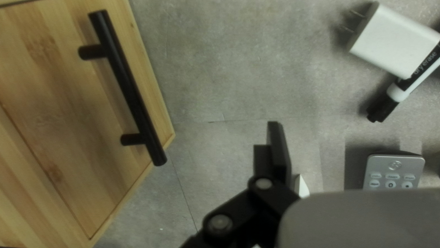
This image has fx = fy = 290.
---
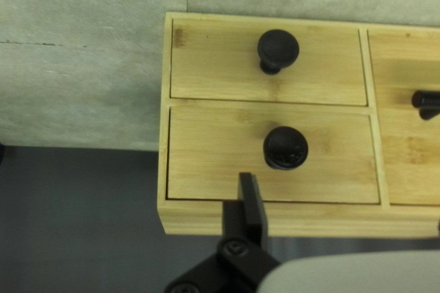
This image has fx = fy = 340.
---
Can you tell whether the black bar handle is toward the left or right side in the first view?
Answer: left
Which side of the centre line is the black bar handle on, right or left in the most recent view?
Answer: right
